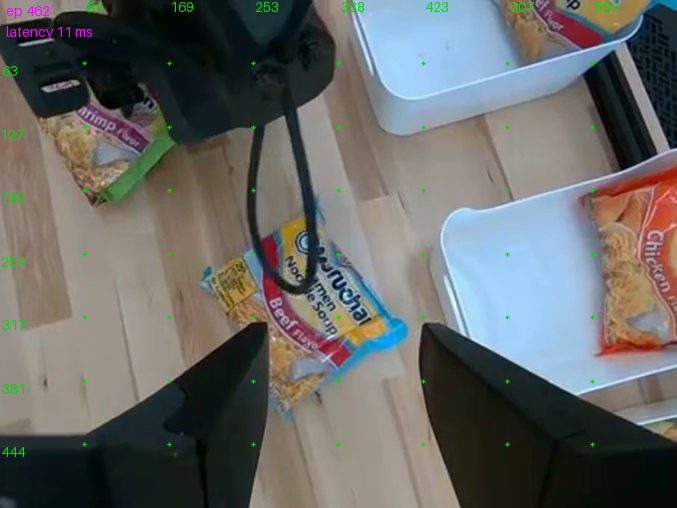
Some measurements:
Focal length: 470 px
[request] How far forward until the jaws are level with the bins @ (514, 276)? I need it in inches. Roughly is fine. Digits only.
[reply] 10
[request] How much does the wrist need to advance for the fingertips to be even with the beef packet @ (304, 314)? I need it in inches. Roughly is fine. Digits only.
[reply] 9
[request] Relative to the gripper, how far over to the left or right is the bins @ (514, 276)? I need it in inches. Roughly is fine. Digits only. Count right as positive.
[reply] 6
